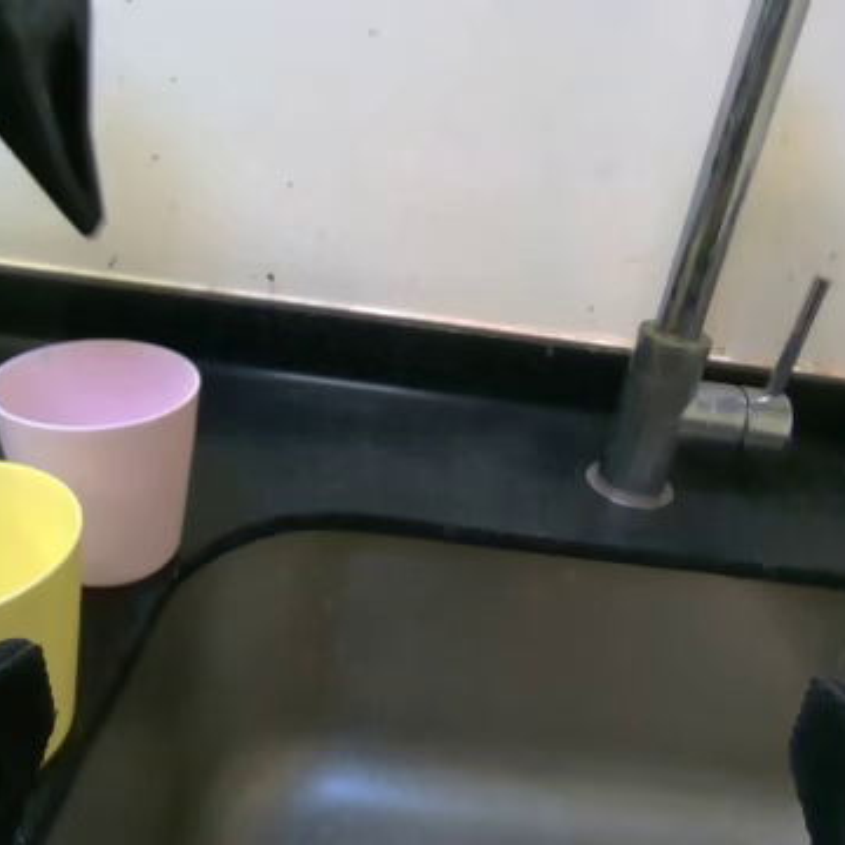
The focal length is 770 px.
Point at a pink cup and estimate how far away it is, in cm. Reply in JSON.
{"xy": [88, 397], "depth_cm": 30.0}
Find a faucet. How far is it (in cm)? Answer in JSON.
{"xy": [677, 407], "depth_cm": 35.3}
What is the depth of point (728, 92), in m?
0.31
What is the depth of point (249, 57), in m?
0.39
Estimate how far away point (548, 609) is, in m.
0.32
